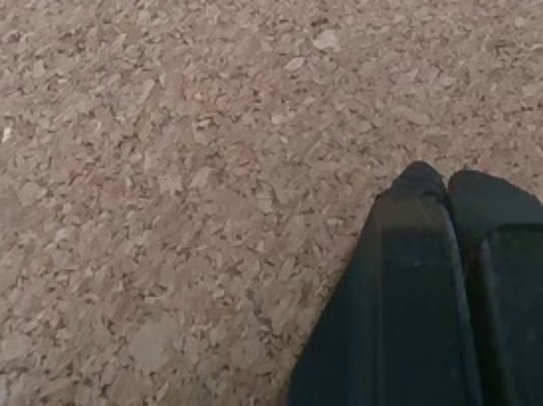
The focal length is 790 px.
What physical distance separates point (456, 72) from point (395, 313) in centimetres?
5.9

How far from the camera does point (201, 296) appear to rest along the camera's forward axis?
0.10m

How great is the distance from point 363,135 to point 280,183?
14 millimetres

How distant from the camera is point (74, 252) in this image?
10.3 centimetres

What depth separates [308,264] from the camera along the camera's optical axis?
10.0 cm

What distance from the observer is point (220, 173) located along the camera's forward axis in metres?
0.11

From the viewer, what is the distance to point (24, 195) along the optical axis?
0.11m

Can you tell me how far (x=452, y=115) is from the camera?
11.1cm

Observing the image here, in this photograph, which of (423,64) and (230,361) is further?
(423,64)

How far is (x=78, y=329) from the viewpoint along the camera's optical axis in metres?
0.10

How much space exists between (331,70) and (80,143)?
37 mm

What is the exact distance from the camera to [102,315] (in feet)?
0.33

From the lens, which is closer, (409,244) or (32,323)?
(409,244)

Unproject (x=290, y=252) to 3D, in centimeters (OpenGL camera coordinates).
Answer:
(0.3, -0.6, -10.2)

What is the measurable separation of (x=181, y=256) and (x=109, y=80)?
0.03m

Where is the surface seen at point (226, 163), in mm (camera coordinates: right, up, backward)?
(-6, 5, -109)

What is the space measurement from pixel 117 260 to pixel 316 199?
0.086ft

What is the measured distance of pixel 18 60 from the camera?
0.12m

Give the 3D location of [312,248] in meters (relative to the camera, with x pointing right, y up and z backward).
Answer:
(0.005, -0.006, -0.102)
